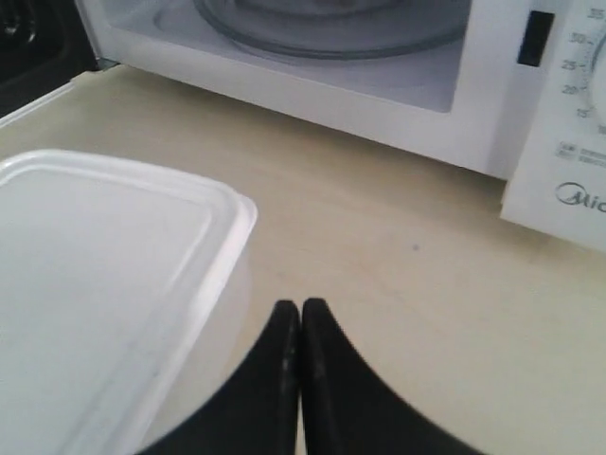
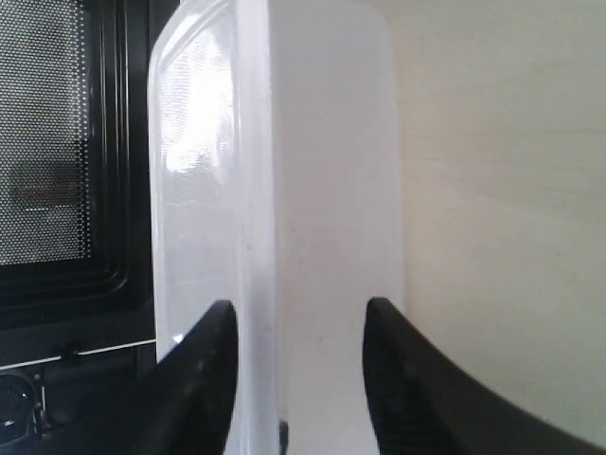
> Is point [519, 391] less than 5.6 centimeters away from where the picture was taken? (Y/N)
N
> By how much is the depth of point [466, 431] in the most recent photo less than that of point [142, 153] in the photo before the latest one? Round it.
27 centimeters
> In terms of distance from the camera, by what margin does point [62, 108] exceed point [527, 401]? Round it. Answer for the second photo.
approximately 21 centimeters
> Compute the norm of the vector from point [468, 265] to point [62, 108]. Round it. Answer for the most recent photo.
approximately 31 centimeters
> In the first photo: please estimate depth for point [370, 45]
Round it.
approximately 32 centimeters
